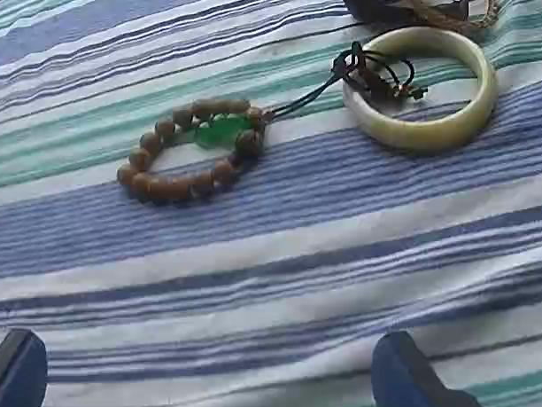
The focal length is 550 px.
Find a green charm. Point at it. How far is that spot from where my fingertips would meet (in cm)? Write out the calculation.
Where the fingertips would meet: pixel (212, 335), depth ≈ 12.9 cm
Green charm: pixel (217, 132), depth ≈ 28.3 cm
Ahead = object depth - fingertip depth = 28.3 - 12.9 = 15.4 cm
Right of the fingertips ≈ 0.4 cm
Down from the fingertips ≈ -6.4 cm
Distance = √(ahead² + right² + down²) = √(15.4² + 0.4² + (-6.4)²) = 16.7 cm
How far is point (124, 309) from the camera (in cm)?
24.4
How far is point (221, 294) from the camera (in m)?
0.230
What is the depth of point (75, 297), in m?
0.258
